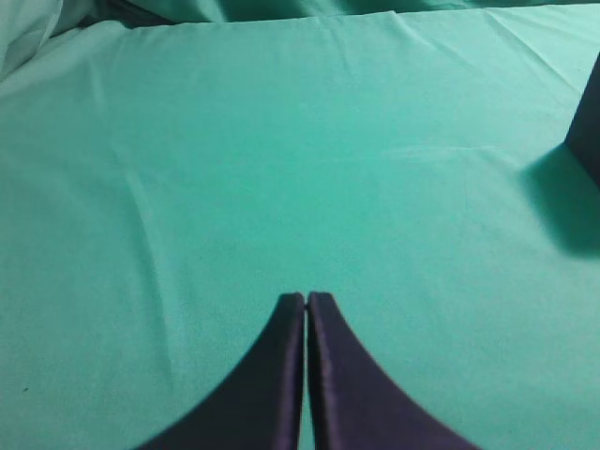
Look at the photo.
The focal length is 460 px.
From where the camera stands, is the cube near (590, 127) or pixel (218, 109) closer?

the cube near (590, 127)

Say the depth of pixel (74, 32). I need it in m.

0.575 m

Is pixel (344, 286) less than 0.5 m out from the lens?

yes

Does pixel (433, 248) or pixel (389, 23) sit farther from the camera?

pixel (389, 23)

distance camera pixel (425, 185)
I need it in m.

0.355 m

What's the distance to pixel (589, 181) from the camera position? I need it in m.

0.350 m

